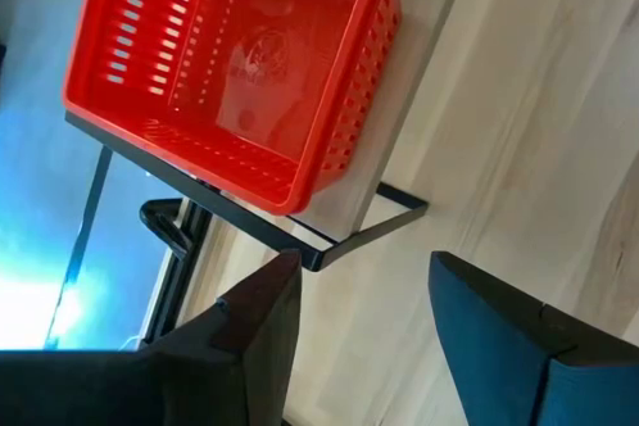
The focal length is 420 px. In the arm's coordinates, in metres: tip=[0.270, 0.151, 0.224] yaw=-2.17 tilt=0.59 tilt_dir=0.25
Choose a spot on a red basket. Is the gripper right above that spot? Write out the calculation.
Red basket: at (231, 53)
Going straight down, the gripper lands at: (489, 231)
Offset right in the picture: about -0.119 m
Offset up in the picture: about 0.107 m
Picture right, in the arm's axes = (cos(yaw), sin(yaw)) = (cos(-2.17), sin(-2.17)) = (-0.564, -0.826)
Picture up, in the arm's axes = (-sin(yaw), cos(yaw)) = (0.826, -0.564)
Move = offset right * picture right + offset up * picture up = -0.119 * (-0.564, -0.826) + 0.107 * (0.826, -0.564) = (0.155, 0.038) m
Goal = tip + move = (0.270, 0.151) + (0.155, 0.038) = (0.425, 0.189) m
Distance to move = sqrt(0.155^2 + 0.038^2) = 0.160 m
Lined up (within 0.02 m)? 0.160 >= 0.02, so no
